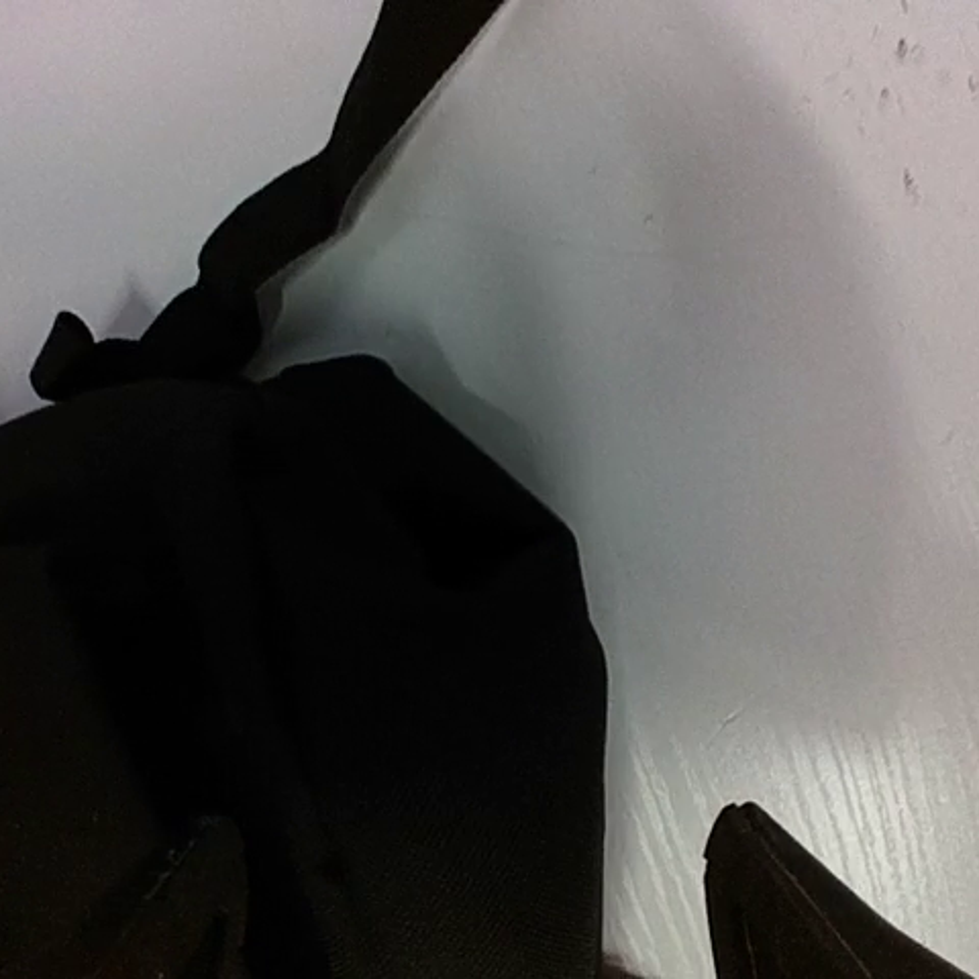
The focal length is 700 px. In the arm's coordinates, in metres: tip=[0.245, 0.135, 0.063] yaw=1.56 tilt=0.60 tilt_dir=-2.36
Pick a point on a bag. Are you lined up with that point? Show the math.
Bag: at (223, 661)
Going straight down, the gripper lands at: (615, 705)
Gap right in the picture ≈ -0.082 m
Gap up in the picture ≈ 0.008 m
Picture right, in the arm's axes = (cos(yaw), sin(yaw)) = (cos(1.56), sin(1.56)) = (0.011, 1.000)
Picture up, in the arm's axes = (-sin(yaw), cos(yaw)) = (-1.000, 0.011)
Move = gap right × picture right + gap up × picture up = -0.082 × (0.011, 1.000) + 0.008 × (-1.000, 0.011) = (-0.009, -0.082) m
New position = tip + move = (0.245, 0.135) + (-0.009, -0.082) = (0.236, 0.053) m
Length of the move = √((-0.009)² + (-0.082)²) = 0.082 m
Lined up (within 0.02 m)? 0.082 ≥ 0.02, so no
